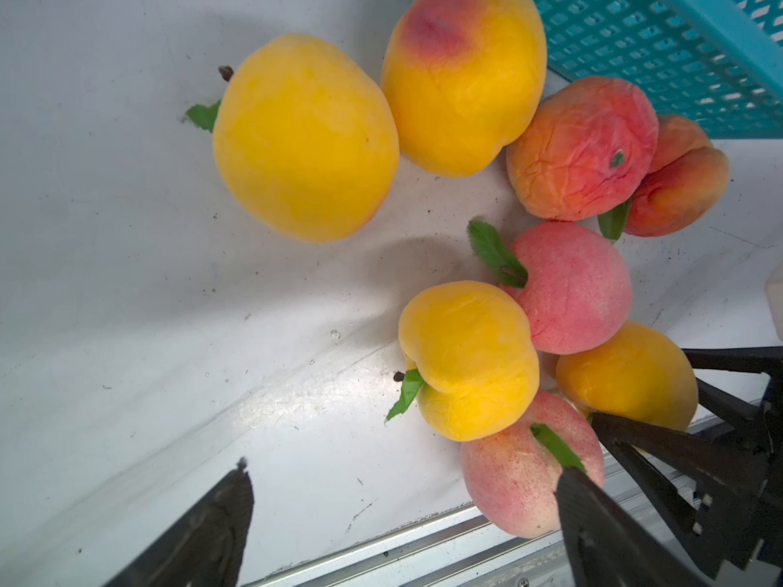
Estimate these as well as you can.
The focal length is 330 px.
how far forward must the claw go to be level with the peach near <578, 160>
(in cm) Digits only.
10.6

What advance is still needed to bring the fingertips level with the green leaf near <490, 249>, in cm? Digits only.
13.6

By how much, and which way, is the green leaf near <490, 249> off to the side of the gripper, in cm? Digits only. Use signs: + is right.
6.2

